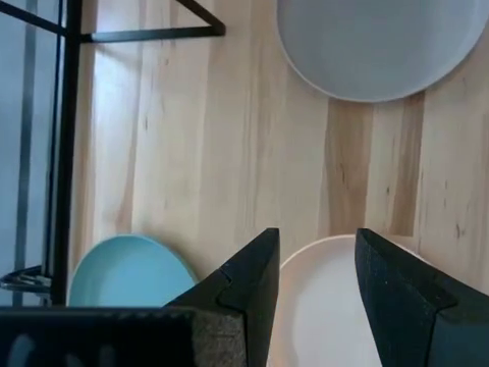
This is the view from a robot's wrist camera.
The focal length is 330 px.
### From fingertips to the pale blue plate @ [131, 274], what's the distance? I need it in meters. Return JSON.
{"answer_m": 0.354}

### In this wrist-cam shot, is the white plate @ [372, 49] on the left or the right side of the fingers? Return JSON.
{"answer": "right"}

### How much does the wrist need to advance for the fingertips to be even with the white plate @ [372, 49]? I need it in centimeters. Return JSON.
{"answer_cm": 23.8}

